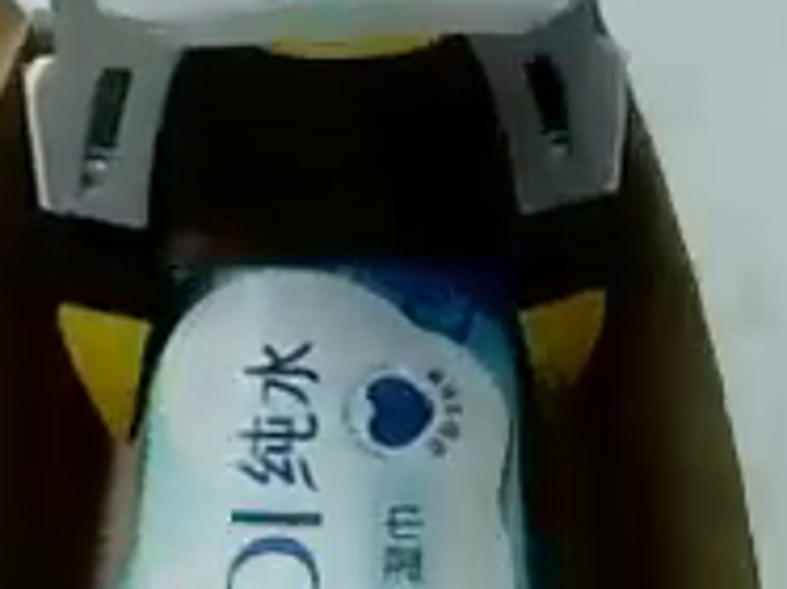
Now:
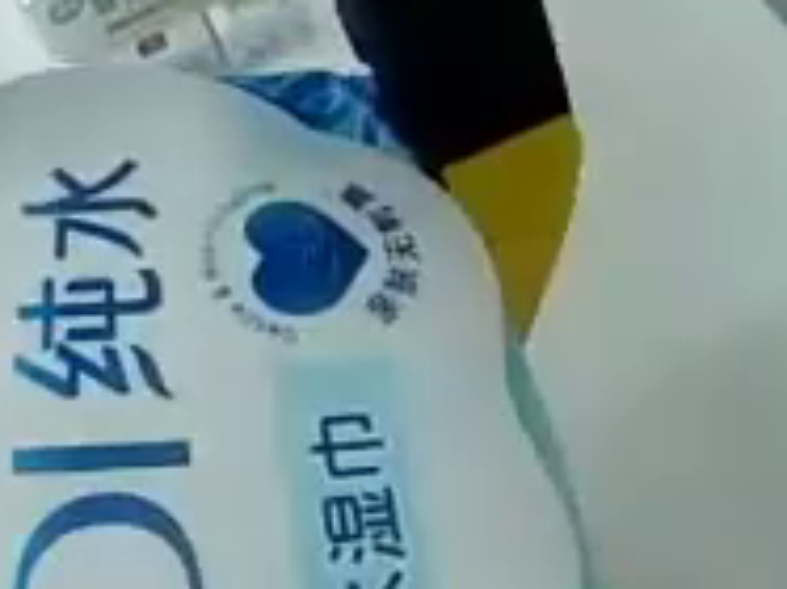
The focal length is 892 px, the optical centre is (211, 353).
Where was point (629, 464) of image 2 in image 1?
out of view
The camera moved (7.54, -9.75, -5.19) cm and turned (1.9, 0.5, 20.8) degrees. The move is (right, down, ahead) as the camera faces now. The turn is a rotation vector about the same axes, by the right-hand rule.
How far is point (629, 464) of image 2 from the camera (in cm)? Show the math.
Match in image 1: out of view, so can't triangulate
Estimated depth: about 27.0 cm
